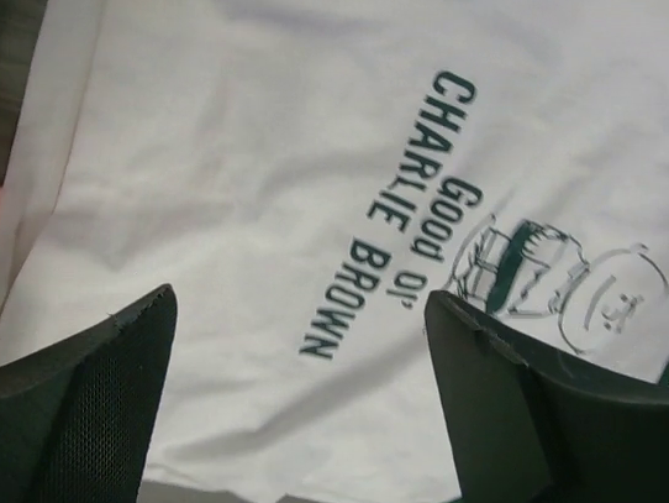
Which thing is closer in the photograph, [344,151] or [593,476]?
[593,476]

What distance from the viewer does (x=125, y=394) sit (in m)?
0.103

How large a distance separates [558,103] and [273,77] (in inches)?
7.72

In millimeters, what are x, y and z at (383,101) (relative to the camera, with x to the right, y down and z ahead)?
(29, -90, 291)

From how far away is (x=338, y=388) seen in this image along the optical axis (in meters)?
0.366

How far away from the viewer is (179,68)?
249 mm

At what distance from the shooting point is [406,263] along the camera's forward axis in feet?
1.118

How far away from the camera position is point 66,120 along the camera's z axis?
0.241 meters

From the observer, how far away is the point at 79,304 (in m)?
0.281

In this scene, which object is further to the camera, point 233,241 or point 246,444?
point 246,444

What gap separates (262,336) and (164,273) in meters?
0.079

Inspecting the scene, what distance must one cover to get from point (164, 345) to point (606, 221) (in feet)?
1.192

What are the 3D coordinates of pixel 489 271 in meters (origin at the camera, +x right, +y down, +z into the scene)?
(0.115, 0.014, 0.366)

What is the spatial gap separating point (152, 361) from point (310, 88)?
197 millimetres

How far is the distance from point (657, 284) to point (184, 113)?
416mm

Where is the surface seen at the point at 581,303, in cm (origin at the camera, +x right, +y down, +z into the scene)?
(20.6, 4.3, 41.0)

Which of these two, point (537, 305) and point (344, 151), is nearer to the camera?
point (344, 151)

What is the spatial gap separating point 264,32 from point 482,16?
133 millimetres

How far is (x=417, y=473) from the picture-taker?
43.2 centimetres

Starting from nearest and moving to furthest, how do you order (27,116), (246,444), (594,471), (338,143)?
1. (594,471)
2. (27,116)
3. (338,143)
4. (246,444)

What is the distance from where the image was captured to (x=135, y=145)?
0.257 metres

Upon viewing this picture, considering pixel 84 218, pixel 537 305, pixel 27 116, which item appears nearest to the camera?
pixel 27 116

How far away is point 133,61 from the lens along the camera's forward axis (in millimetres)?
241
